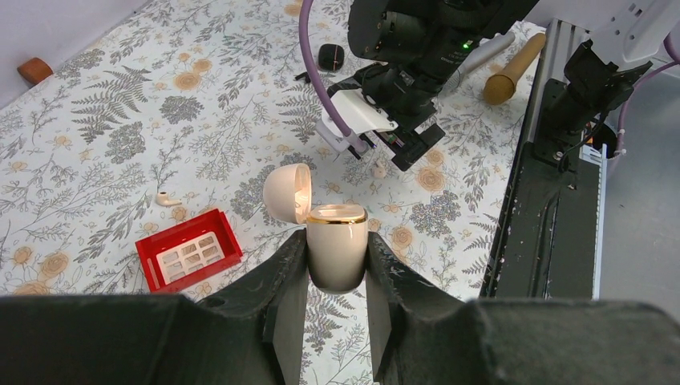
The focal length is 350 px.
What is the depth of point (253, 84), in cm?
56.0
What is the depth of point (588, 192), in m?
0.52
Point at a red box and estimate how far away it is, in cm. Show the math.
Pixel: (208, 222)
Opposite edges: (177, 225), (200, 281)
Apparent size = √((200 − 177)² + (281 − 225)²) = 61 px
Physical size ≈ 7.1 cm
Depth = focal length × physical size / apparent size = 350 × 7.1 / 61 = 40.7 cm
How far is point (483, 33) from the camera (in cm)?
29.3
